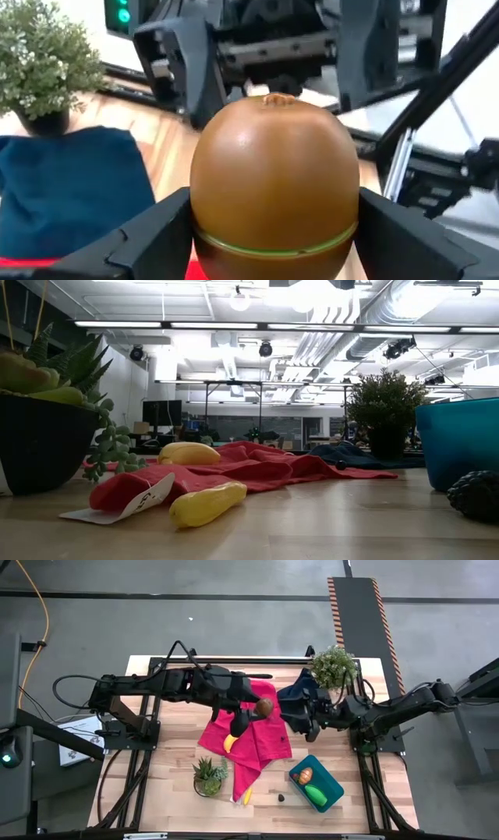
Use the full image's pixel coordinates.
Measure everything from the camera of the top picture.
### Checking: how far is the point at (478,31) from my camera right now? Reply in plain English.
Around 0.46 metres.

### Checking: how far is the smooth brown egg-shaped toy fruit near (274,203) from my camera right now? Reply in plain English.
Around 0.08 metres.

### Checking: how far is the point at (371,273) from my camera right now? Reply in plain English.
Around 0.09 metres.

